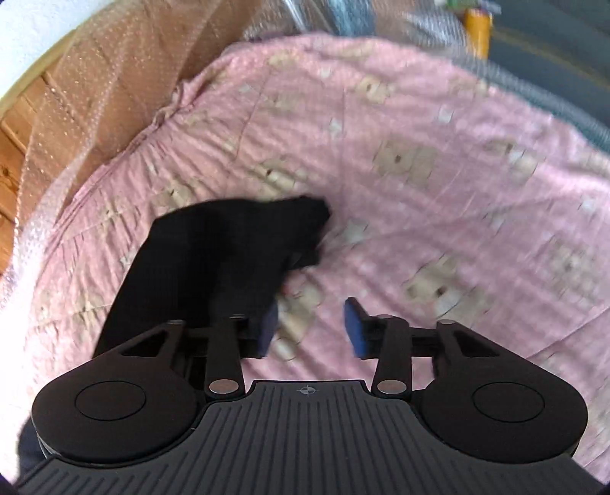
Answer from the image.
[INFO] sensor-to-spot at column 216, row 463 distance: 4 centimeters
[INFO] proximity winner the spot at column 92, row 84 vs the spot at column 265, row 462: The spot at column 265, row 462
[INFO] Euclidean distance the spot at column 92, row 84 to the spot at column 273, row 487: 45 centimeters
